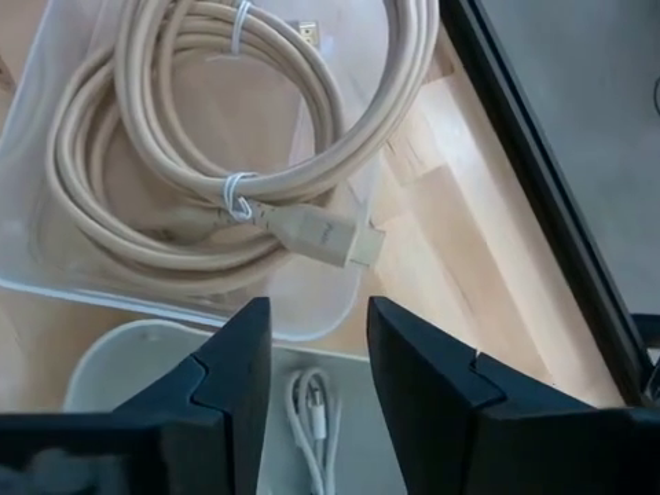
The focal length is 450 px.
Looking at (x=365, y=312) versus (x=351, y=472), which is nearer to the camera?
(x=351, y=472)

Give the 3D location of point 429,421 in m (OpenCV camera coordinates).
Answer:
(0.017, 0.031, 0.081)

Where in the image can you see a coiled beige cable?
(235, 153)

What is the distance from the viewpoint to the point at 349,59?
28.8cm

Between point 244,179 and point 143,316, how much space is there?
0.292 feet

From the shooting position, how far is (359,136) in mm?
172

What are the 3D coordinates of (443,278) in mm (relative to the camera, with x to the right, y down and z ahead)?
(72, 20, 295)

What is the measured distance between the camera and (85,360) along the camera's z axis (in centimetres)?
12.8

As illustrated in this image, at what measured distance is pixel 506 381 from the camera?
7.1 centimetres

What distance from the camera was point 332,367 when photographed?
0.797ft

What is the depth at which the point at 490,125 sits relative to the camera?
33.3 cm

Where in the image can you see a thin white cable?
[315,414]

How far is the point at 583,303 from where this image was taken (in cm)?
34.3

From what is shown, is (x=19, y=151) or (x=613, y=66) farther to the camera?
(x=613, y=66)

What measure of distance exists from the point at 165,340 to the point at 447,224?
19.1 cm

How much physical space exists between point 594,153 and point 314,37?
1794mm

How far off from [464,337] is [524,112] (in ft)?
0.540

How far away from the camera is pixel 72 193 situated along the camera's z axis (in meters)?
0.180

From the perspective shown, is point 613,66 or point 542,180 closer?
point 542,180
